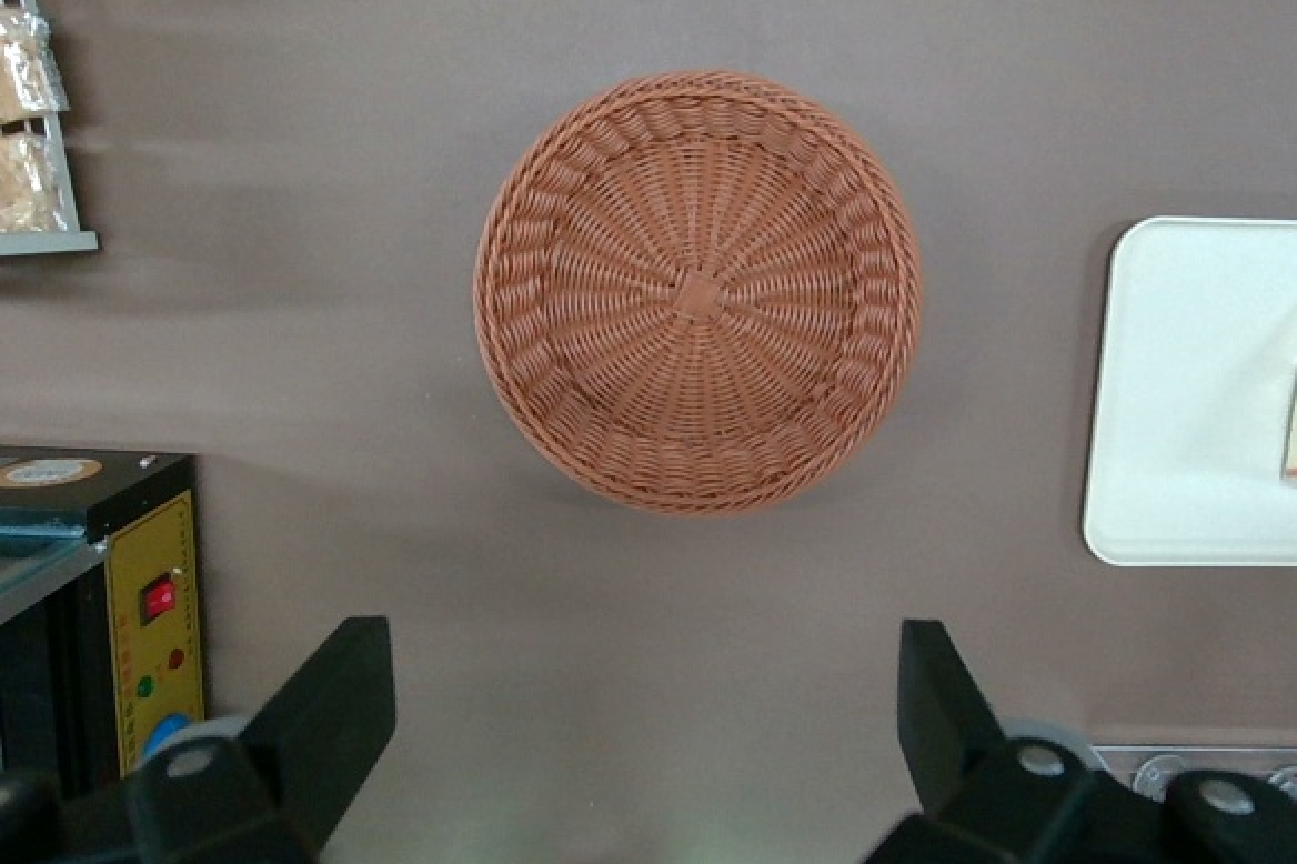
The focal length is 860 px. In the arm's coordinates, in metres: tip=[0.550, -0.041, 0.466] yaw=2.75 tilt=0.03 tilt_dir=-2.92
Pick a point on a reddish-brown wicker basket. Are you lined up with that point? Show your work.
Reddish-brown wicker basket: at (696, 287)
Spot straight below the gripper: (682, 334)
Error right in the picture: about 0.010 m
Error up in the picture: about 0.032 m
Picture right, in the arm's axes = (cos(yaw), sin(yaw)) = (cos(2.75), sin(2.75)) = (-0.924, 0.382)
Picture up, in the arm's axes = (-sin(yaw), cos(yaw)) = (-0.382, -0.924)
Move = error right * picture right + error up * picture up = 0.010 * (-0.924, 0.382) + 0.032 * (-0.382, -0.924) = (-0.021, -0.026) m
New position = tip + move = (0.550, -0.041) + (-0.021, -0.026) = (0.529, -0.067) m
Length of the move = sqrt((-0.021)^2 + (-0.026)^2) = 0.033 m
Lined up (within 0.02 m)? 0.033 >= 0.02, so no
